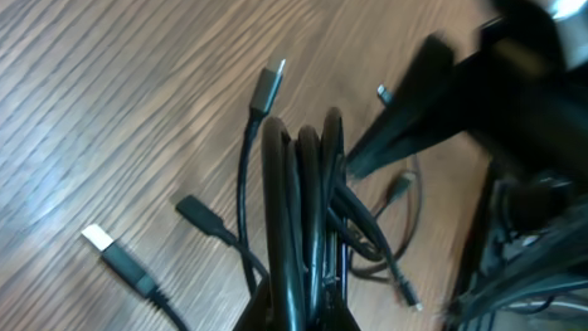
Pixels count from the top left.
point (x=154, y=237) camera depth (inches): 11.3
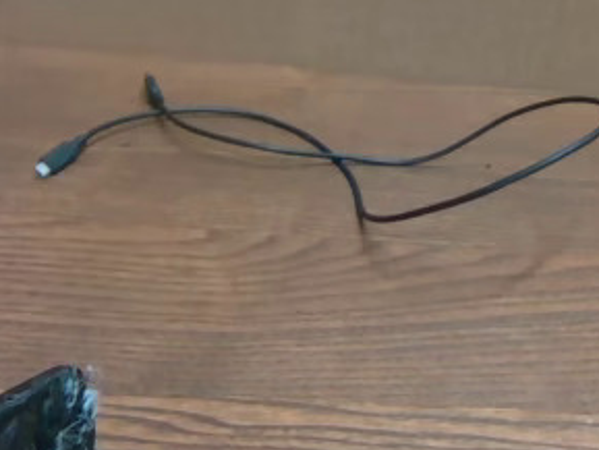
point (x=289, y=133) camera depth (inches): 20.2
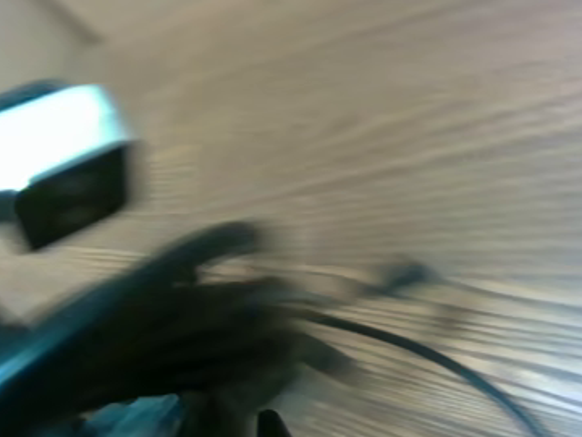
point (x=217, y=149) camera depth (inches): 19.7
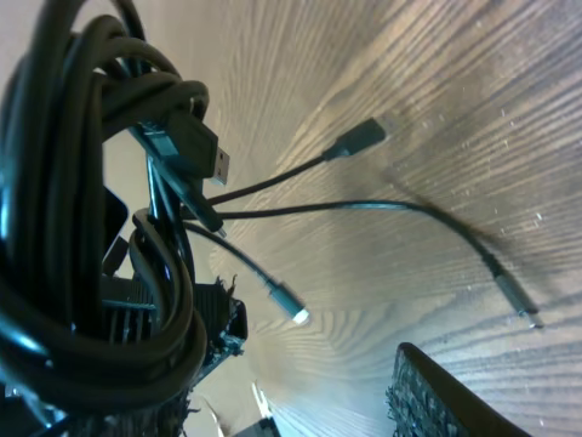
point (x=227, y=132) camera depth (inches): 20.0
